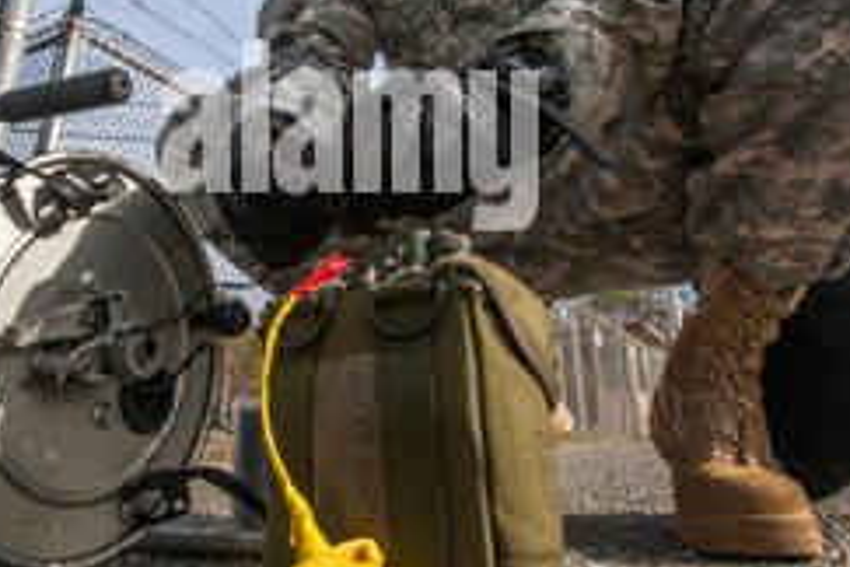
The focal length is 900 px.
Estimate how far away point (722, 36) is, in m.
0.798
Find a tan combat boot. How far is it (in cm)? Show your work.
Pixel: (729, 425)
Opposite edges: (711, 264), (743, 554)
Size in pixels = sqrt((743 - 711)^2 + (554 - 264)^2) = 292 px
Real size ≈ 24.8 cm
Distance from the camera = focal length * real size / size in pixels = 900 * 24.8 / 292 = 76.4 cm
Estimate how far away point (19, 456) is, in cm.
61.2
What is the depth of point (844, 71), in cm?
72.9
